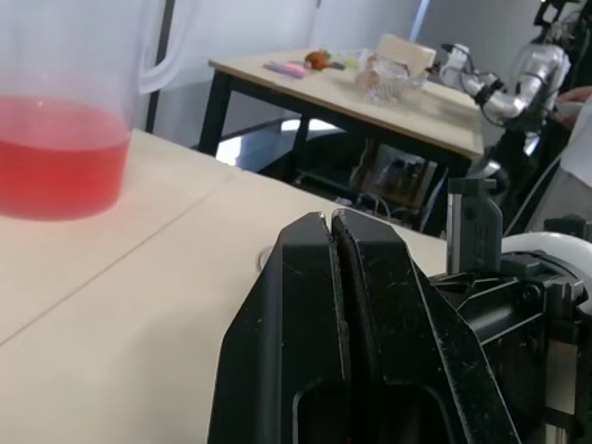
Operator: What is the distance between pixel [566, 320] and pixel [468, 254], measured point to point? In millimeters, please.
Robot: Somewhere around 38 mm.
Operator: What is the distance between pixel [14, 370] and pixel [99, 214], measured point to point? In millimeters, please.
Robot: Somewhere around 230 mm.
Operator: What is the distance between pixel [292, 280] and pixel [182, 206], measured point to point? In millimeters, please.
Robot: Somewhere around 559 mm.
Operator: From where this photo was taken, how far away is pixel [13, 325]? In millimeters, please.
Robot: Around 375 mm.
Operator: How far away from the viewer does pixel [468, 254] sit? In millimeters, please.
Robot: Depth: 173 mm.
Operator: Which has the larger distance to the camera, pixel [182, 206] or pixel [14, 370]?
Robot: Pixel [182, 206] is more distant.
